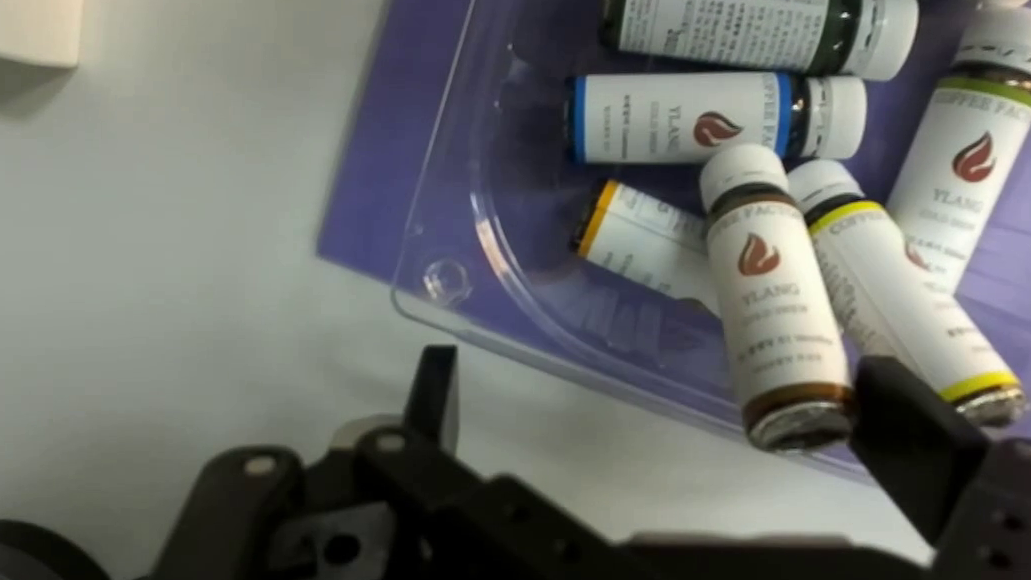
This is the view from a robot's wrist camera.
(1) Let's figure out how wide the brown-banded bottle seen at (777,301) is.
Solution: ~2.4 cm
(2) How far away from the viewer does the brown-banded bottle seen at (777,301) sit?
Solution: ~16.4 cm
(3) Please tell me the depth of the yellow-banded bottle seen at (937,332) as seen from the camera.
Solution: ~16.1 cm
